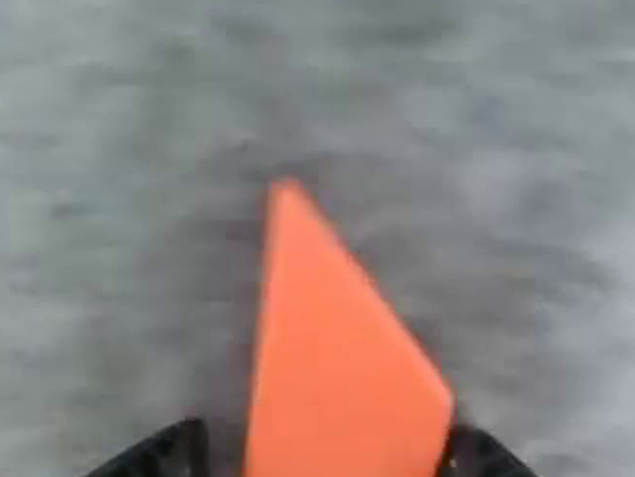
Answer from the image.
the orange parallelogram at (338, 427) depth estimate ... 115 mm
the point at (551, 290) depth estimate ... 125 mm
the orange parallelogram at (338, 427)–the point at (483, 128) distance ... 44 mm
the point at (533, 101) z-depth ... 119 mm
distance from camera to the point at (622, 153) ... 122 mm
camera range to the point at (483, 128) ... 119 mm
